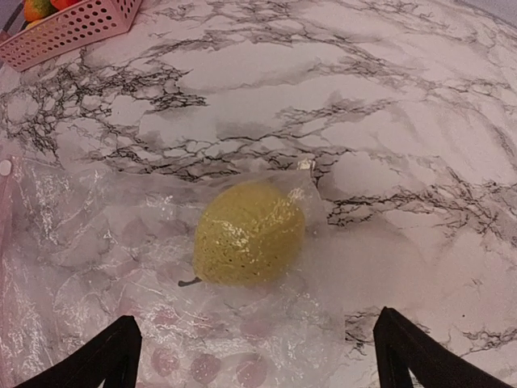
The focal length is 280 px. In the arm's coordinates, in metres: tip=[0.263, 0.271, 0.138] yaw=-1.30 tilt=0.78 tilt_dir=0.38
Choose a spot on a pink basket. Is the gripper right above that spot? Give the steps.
Pink basket: at (89, 22)
Where the gripper would land: (273, 303)
Gap right in the picture ≈ -0.242 m
Gap up in the picture ≈ 0.344 m
Picture right, in the arm's axes = (cos(yaw), sin(yaw)) = (cos(-1.30), sin(-1.30)) = (0.267, -0.964)
Picture up, in the arm's axes = (-sin(yaw), cos(yaw)) = (0.964, 0.267)
Move = gap right * picture right + gap up * picture up = -0.242 * (0.267, -0.964) + 0.344 * (0.964, 0.267) = (0.267, 0.325) m
Goal = tip + move = (0.263, 0.271) + (0.267, 0.325) = (0.530, 0.596) m
Length of the move = sqrt(0.267^2 + 0.325^2) = 0.421 m
Lined up (within 0.02 m)? 0.421 >= 0.02, so no
